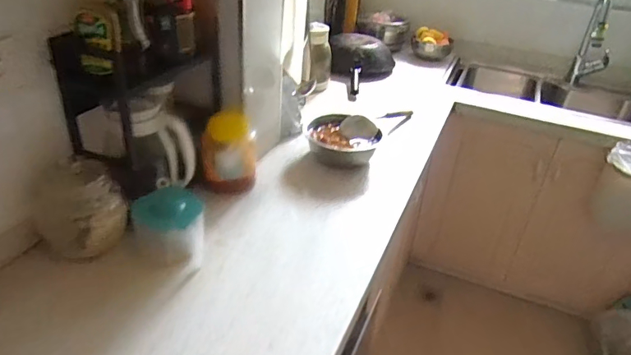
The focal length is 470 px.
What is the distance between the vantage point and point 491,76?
209.6cm

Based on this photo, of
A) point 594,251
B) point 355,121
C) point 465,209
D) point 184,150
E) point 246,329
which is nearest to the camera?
point 246,329

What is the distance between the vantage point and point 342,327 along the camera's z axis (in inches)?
28.83

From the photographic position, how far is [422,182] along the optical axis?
186.9 centimetres

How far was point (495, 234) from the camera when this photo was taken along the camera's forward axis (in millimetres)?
1816

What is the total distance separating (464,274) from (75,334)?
1.589 meters

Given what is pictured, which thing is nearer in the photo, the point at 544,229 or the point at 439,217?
the point at 544,229

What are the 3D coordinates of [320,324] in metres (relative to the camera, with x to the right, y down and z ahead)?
(0.008, 0.231, 0.735)

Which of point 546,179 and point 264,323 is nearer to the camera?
point 264,323

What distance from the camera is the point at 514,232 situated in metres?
1.768

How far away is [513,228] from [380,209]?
95.8 centimetres

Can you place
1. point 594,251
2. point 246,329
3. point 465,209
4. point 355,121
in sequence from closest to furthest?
point 246,329 < point 355,121 < point 594,251 < point 465,209

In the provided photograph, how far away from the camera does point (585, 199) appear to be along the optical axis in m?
1.530

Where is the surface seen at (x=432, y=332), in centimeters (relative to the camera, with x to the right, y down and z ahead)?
(42.4, 56.0, 168.5)

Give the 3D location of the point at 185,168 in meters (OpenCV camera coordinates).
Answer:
(-0.259, -0.019, 0.926)

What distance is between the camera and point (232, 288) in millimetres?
788

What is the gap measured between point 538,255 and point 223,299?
138.8 cm

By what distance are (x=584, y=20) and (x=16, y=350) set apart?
195.1 cm

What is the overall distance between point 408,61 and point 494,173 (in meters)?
0.606

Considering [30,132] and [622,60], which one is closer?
[30,132]

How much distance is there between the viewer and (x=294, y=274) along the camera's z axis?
84.4cm

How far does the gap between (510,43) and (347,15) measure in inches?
27.79

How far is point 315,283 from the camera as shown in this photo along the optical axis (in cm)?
82.7
